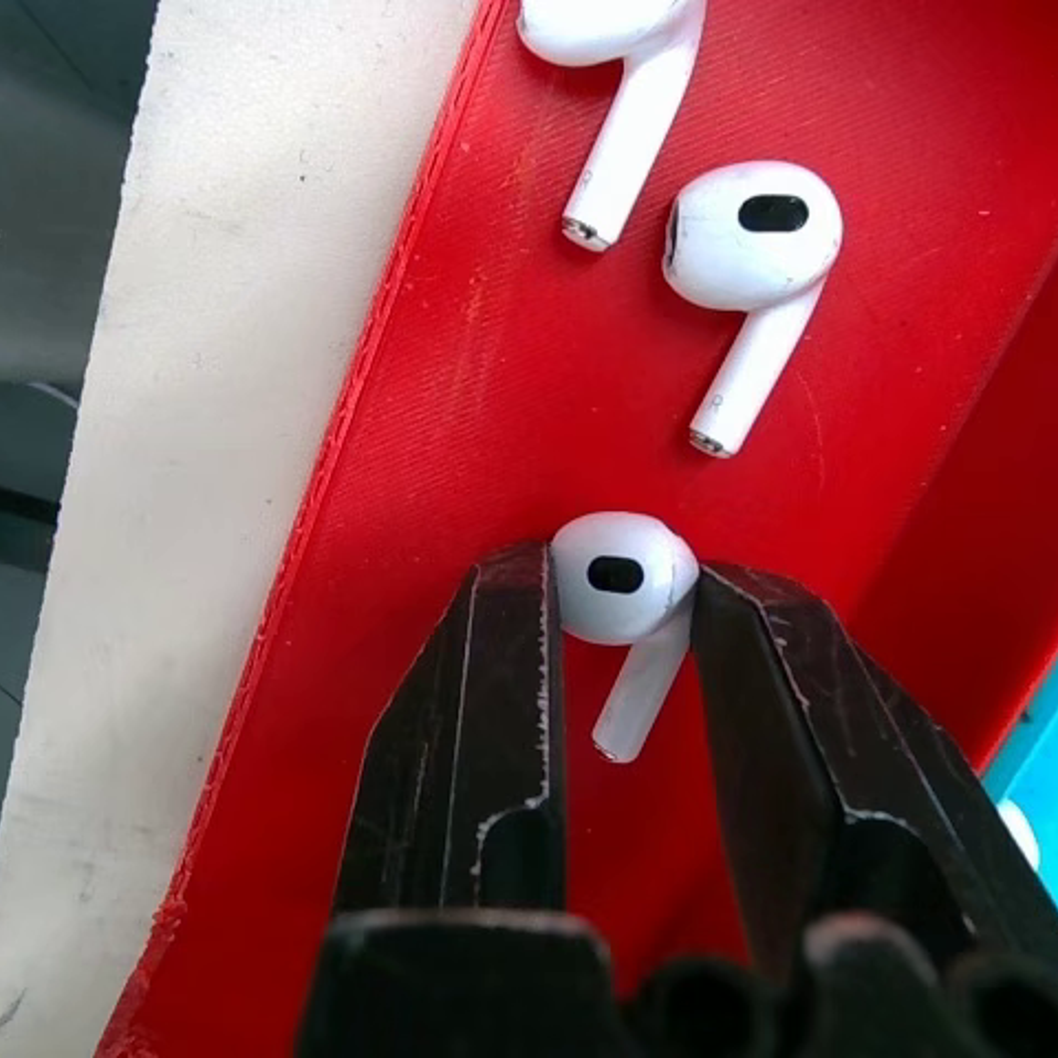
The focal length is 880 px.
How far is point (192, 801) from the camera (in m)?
0.110
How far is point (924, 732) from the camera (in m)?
0.069
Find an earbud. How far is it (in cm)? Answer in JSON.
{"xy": [759, 225], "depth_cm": 8.6}
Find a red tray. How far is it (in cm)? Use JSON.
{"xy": [1052, 175], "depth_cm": 9.6}
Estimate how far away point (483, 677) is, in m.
0.069
